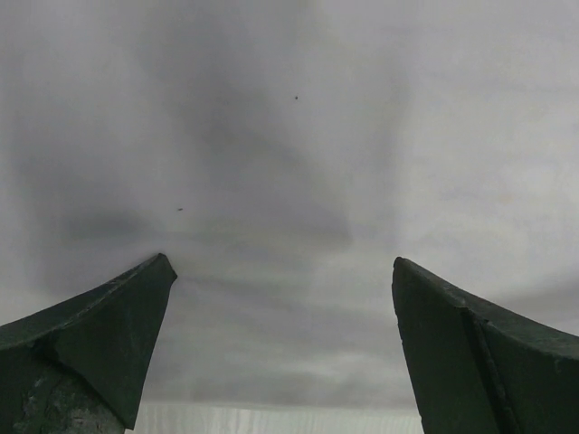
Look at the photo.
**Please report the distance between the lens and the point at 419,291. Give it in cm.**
About 12.1 centimetres.

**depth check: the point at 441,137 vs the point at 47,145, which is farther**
My answer is the point at 441,137.

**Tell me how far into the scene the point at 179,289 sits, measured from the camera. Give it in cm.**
Its depth is about 15.6 centimetres.

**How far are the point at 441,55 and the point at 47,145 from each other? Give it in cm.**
approx 16.0 centimetres

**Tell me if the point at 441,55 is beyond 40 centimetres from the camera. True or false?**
false

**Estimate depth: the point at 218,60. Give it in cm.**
13.9 centimetres.

